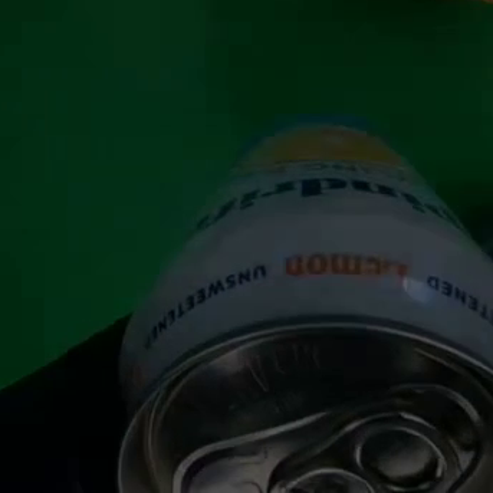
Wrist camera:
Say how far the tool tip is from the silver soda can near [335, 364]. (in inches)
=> approx 1.9 in
